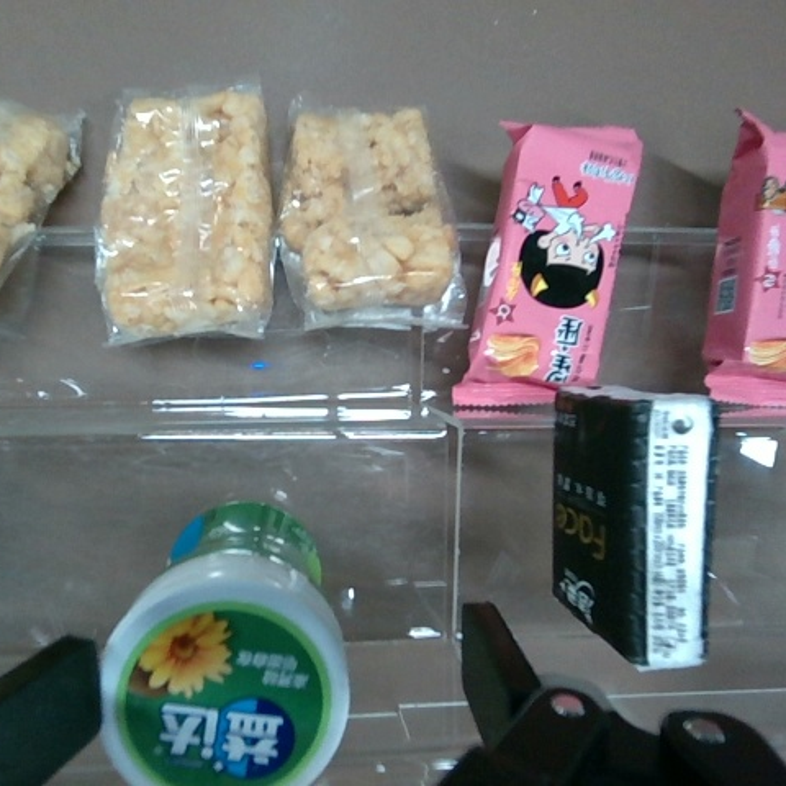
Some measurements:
the green gum vertical alignment error from the gripper's centerline, hand camera - 4 millimeters down.
sensor-to-green gum distance - 134 millimeters.
the green gum left or right of hand - Left.
